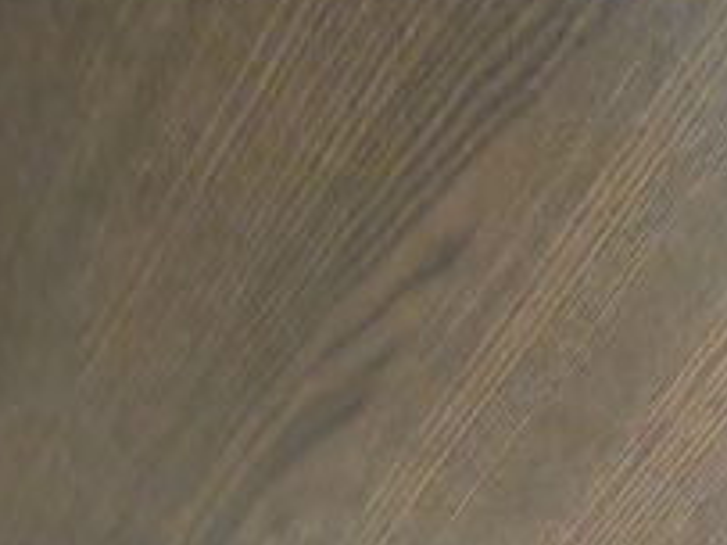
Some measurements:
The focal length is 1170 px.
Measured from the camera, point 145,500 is 0.343m away.
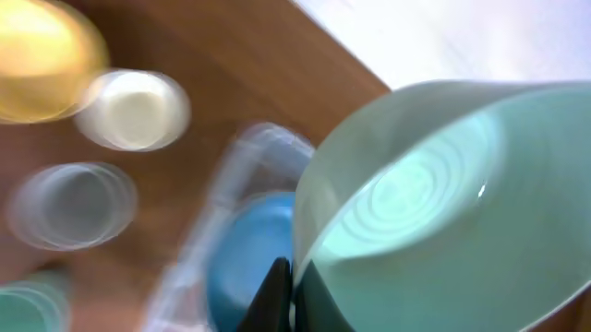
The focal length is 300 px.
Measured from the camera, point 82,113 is 0.337m away.
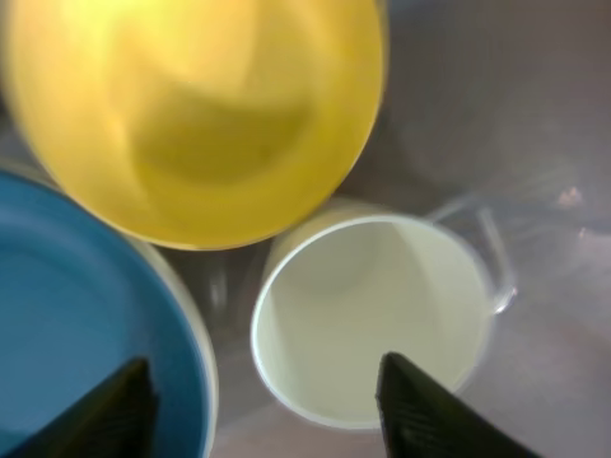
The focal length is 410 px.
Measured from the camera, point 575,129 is 0.218m away.
